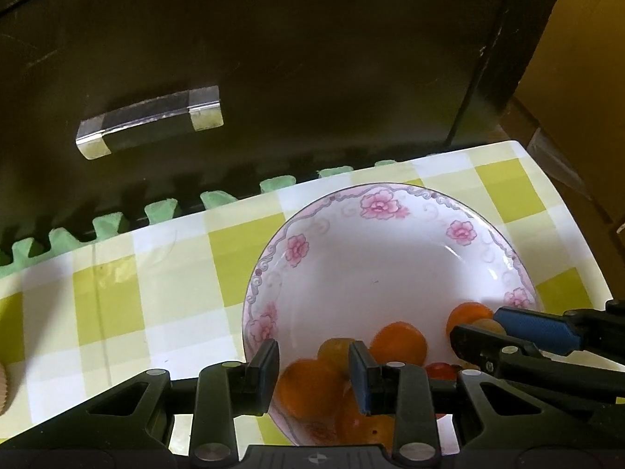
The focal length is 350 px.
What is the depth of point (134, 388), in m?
0.085
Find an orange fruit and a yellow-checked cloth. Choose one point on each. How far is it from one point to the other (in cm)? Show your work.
Orange fruit: at (399, 341), depth ≈ 17.9 cm
Yellow-checked cloth: at (74, 324), depth ≈ 20.0 cm
Offset in the image plane ≈ 21.4 cm
Depth offset = 20.0 - 17.9 = 2.1 cm
Straight-line distance = √(offset in the image plane² + depth offset²) = √(21.4² + 2.1²) = 21.5 cm
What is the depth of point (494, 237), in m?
0.209
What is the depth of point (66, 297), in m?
0.207
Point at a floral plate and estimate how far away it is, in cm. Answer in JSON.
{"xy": [373, 255], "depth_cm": 22.6}
